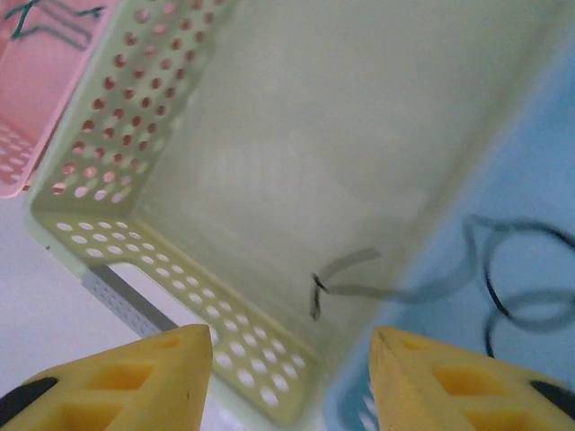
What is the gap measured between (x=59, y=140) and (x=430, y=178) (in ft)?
0.729

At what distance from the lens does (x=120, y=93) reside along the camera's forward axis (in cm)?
21.9

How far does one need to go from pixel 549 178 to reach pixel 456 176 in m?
0.047

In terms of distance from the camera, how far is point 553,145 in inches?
7.64

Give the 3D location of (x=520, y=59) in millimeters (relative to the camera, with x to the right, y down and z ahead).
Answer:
(136, -90, 202)

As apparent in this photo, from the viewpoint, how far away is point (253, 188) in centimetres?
25.2

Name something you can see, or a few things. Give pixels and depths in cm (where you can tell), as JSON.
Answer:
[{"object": "green basket", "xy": [314, 108], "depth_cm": 24.0}, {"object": "black cable", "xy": [316, 296]}, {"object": "blue basket", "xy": [548, 135], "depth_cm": 19.5}]

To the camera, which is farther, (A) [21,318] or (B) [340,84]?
(A) [21,318]

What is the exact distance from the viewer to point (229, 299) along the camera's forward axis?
244 millimetres

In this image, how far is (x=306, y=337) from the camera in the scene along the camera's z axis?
235 mm

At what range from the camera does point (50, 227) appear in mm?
211

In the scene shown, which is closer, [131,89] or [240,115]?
[131,89]

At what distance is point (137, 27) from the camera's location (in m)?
0.208

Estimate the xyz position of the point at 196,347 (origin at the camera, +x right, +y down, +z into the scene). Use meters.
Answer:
(-0.020, 0.030, 0.080)

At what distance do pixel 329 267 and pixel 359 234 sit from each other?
2.9cm

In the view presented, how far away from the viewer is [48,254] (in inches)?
12.36

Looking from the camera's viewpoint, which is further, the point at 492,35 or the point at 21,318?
the point at 21,318

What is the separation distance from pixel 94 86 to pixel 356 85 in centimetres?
16.1
